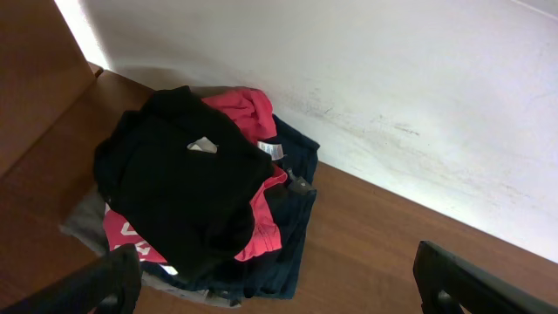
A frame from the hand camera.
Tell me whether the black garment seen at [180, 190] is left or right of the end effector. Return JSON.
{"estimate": "left"}
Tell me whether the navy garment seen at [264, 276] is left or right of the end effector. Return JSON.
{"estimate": "left"}
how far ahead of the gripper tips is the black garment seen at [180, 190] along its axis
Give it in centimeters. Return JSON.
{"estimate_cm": 19.1}
